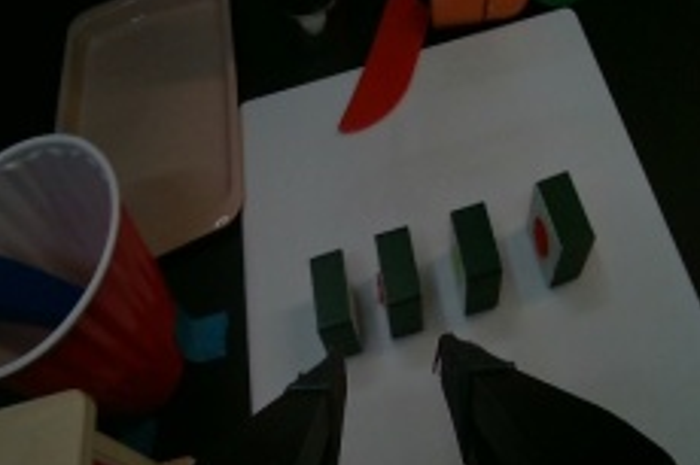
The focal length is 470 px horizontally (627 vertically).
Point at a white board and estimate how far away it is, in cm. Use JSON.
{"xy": [488, 117], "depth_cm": 28.8}
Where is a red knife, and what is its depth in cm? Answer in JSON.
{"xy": [391, 65], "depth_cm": 31.2}
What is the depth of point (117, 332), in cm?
19.4
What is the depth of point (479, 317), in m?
0.243
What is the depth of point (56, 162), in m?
0.203
